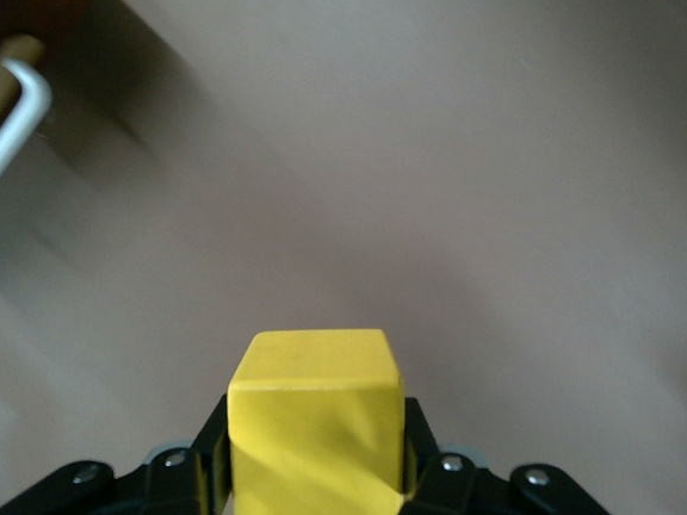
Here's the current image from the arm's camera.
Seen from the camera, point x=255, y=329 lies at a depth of 51.6 centimetres.
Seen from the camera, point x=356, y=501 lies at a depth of 13.8 centimetres.
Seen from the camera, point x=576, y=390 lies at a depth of 48.0 centimetres.
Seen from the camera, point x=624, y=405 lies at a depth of 47.6 centimetres.
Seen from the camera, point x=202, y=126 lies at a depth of 47.4 centimetres.
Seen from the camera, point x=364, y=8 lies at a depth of 42.9 centimetres.
